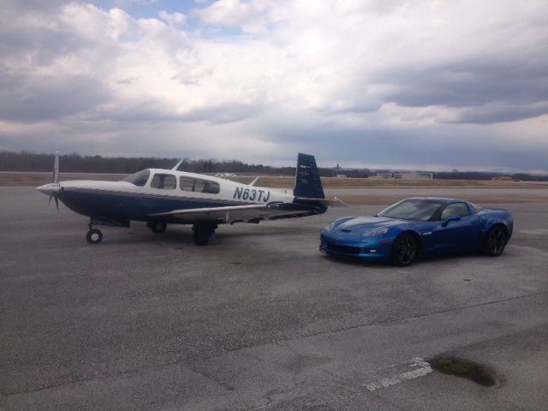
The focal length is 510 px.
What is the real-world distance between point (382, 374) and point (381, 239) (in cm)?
501

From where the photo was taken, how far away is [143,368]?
4469 millimetres

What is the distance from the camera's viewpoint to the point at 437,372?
4508 mm

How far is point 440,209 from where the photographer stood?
1038 cm

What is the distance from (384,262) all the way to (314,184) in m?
5.68

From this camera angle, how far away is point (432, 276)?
8680 millimetres

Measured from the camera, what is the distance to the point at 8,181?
45.9 metres

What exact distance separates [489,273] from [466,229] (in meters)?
1.46

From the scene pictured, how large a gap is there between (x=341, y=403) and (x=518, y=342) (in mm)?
2557

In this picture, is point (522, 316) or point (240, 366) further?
point (522, 316)

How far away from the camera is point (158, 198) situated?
12977 millimetres

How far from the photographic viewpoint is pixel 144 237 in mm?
13234

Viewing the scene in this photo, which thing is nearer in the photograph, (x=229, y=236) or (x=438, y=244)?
(x=438, y=244)

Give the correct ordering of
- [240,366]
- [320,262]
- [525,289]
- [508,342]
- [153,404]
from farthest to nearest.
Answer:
[320,262], [525,289], [508,342], [240,366], [153,404]

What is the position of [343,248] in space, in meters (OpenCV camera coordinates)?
(1.31, 0.81, 9.61)

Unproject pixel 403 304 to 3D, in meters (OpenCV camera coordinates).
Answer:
(1.75, 1.33, 6.88)

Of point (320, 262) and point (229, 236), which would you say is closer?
point (320, 262)

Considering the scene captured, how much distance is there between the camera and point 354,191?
147 feet

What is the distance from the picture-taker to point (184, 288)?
7590 mm

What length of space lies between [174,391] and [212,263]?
5.71 meters

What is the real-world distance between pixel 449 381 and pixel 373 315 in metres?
2.01

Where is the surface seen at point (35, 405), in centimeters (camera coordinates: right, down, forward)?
(-174, 146, 373)

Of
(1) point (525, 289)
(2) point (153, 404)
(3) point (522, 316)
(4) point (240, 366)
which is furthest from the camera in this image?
(1) point (525, 289)
